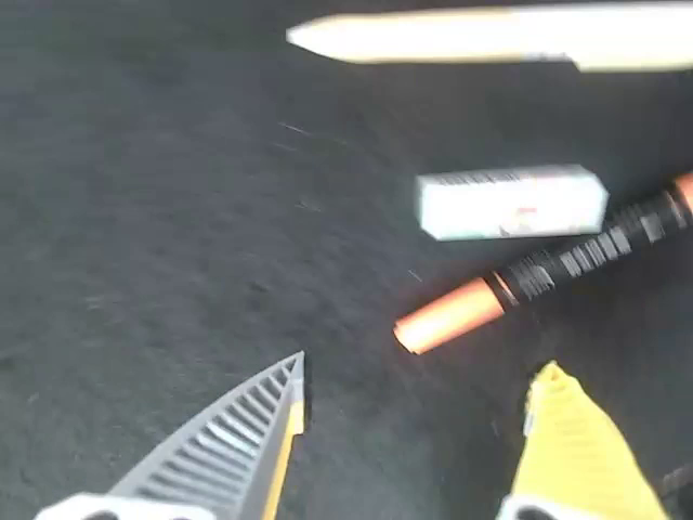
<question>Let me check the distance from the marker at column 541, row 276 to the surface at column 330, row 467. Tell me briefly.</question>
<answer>approx 14.2 centimetres</answer>
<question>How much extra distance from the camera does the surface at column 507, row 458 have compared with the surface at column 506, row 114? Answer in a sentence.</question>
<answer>I'd say 7.4 centimetres.</answer>
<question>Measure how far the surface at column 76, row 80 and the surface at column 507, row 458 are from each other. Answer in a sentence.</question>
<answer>The distance is about 25.1 centimetres.</answer>
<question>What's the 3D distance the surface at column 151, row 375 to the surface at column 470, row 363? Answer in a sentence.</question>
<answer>The distance is about 14.5 centimetres.</answer>
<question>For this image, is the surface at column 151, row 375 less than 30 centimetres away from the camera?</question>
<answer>Yes.</answer>
